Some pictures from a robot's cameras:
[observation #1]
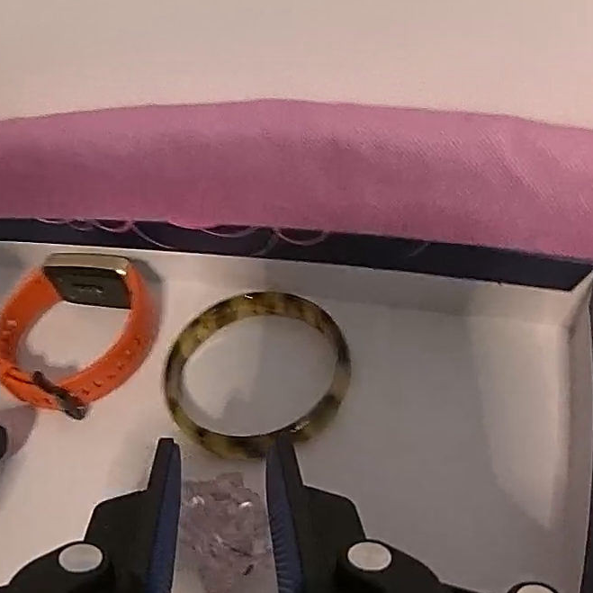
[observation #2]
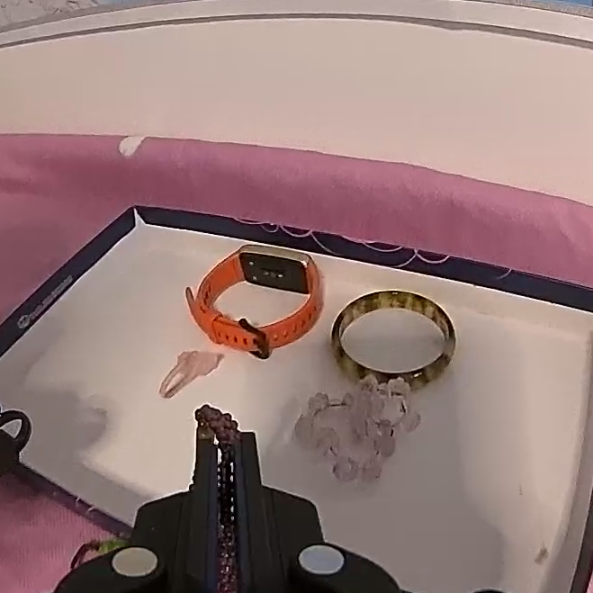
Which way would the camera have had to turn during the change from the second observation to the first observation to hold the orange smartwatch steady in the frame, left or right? left
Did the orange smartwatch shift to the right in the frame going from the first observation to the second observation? yes
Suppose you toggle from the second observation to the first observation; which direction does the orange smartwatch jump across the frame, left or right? left
